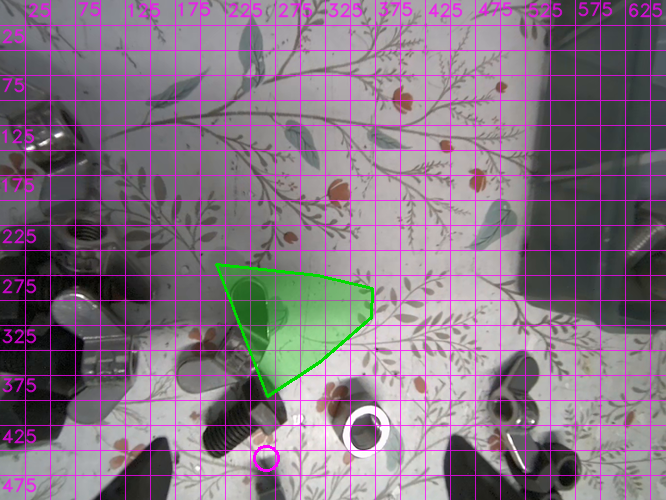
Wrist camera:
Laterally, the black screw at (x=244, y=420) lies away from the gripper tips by 25 millimetres left.
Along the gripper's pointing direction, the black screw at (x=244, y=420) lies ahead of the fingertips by 34 millimetres.
